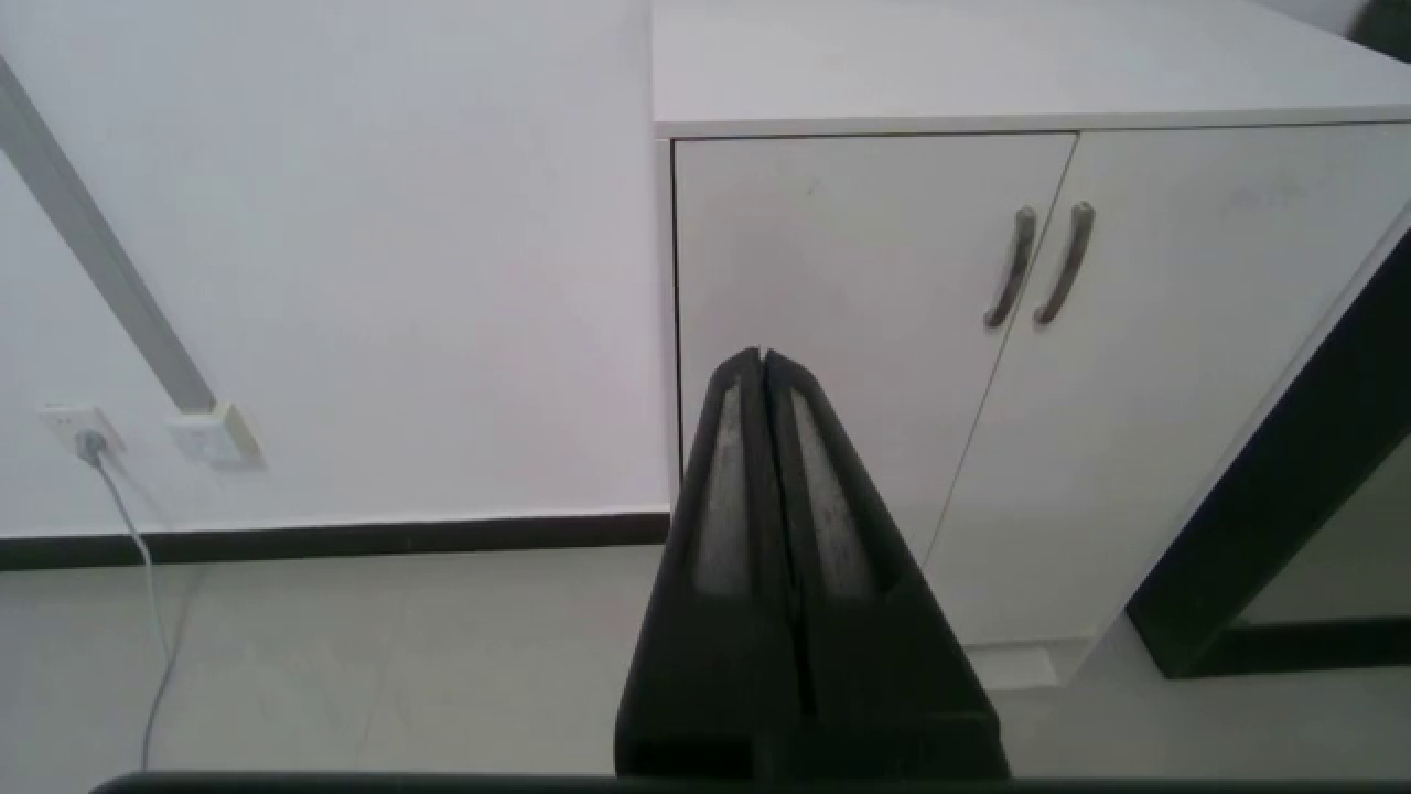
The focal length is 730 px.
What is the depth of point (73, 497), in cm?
99.2
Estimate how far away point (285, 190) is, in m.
0.711
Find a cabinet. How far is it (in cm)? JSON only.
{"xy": [968, 265], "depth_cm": 48.8}
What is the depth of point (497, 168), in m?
0.707
